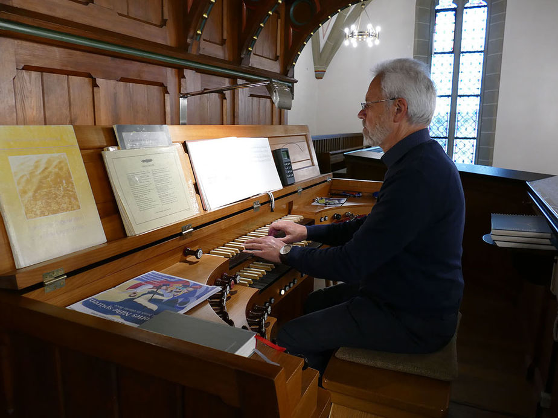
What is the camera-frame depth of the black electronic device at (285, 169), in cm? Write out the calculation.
Edge pixels: (279, 148), (288, 185)
True size across the line of sight ≈ 25.3 cm
Apparent size = √((288 - 279)² + (185 - 148)²) = 38 px
Focal length ≈ 420 px
Depth = focal length × true size / apparent size = 420 × 25.3 / 38 = 279.6 cm
